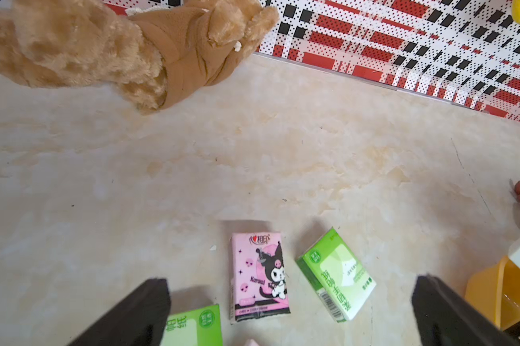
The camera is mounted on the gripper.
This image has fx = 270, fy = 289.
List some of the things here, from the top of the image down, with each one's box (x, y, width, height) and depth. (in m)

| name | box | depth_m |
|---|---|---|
| green white box | [297, 227, 79, 95] | 0.277 |
| pink Kuromi box | [231, 232, 59, 91] | 0.249 |

